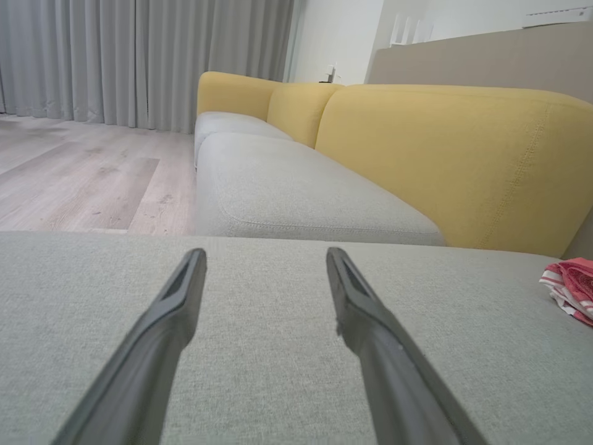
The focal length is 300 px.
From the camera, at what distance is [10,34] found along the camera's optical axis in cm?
257.7

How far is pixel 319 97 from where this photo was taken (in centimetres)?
169.9

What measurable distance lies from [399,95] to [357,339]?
1164 mm

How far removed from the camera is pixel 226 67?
10.974ft

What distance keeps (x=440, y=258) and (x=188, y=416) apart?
42.8 centimetres

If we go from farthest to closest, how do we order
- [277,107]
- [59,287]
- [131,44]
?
[131,44] > [277,107] > [59,287]

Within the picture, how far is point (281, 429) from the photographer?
0.176 m

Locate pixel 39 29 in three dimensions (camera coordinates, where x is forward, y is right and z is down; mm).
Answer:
(2653, -2486, -1890)

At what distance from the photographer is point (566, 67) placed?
87.3cm

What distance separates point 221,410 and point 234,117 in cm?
226.7

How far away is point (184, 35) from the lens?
3.097 meters

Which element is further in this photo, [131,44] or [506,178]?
[131,44]

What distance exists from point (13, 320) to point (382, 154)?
1.090m

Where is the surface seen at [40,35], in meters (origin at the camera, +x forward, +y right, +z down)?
(2.670, -2.494, -1.845)

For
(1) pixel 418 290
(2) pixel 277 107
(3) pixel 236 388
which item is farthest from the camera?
(2) pixel 277 107

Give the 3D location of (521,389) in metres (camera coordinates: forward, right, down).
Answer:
(0.245, 0.179, 0.133)

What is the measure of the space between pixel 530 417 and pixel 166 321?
0.280m

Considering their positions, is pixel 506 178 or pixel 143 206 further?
pixel 143 206

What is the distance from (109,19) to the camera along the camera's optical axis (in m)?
2.823

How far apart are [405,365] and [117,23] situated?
3.900m

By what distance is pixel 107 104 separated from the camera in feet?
10.139

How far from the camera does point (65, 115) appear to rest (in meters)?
2.997

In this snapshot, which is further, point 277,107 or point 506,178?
point 277,107
